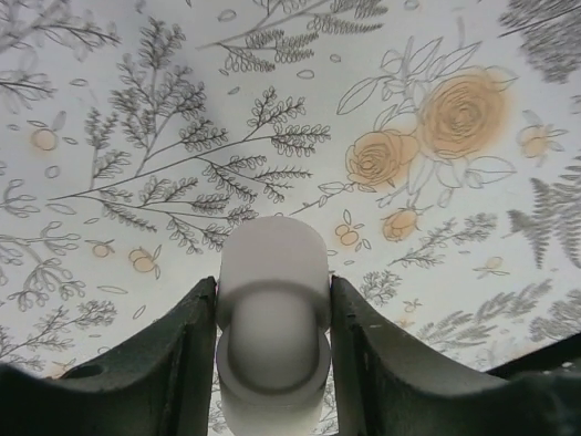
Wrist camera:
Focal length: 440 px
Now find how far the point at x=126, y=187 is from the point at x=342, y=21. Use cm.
11.1 cm.

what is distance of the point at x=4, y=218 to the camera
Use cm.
18.3 cm.

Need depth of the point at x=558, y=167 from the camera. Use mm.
216 mm.

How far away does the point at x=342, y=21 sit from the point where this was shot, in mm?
168 mm.

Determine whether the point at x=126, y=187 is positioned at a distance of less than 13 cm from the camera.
Nope.

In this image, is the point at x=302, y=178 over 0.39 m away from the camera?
Nope.

